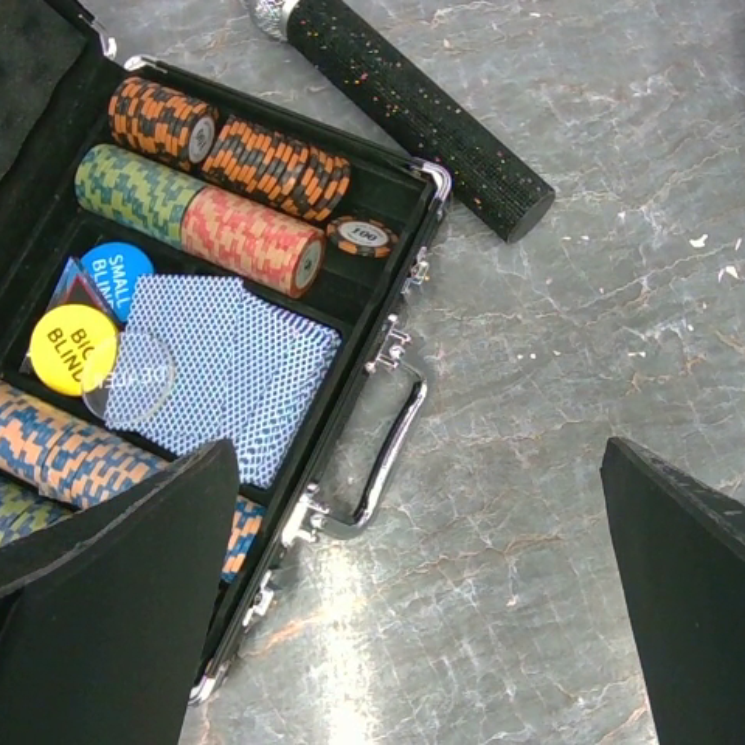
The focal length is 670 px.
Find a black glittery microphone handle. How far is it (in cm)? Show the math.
Location: (502, 190)
Opposite edges: (382, 127), (427, 76)
Apparent size = √((427 - 382)² + (127 - 76)²) = 68 px
Physical size ≈ 3.8 cm
Depth = focal length · physical size / apparent size = 670 · 3.8 / 68 = 37.4 cm
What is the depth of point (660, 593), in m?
0.11
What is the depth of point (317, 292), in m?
0.38
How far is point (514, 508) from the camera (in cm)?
35.9
